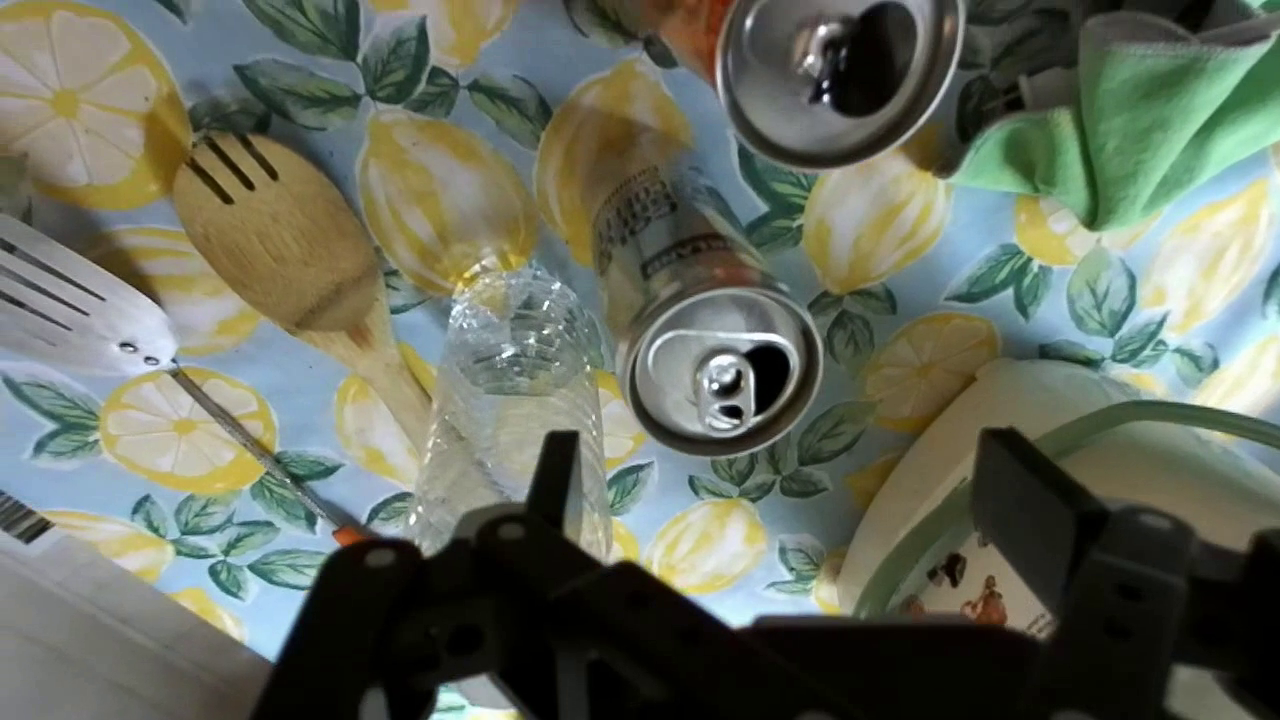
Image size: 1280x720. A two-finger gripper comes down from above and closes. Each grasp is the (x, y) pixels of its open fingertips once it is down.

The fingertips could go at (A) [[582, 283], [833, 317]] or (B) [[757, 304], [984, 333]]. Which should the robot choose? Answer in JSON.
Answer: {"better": "A", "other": "finger_hits_object"}

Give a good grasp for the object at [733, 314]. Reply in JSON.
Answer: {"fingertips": [[586, 377], [825, 276]]}

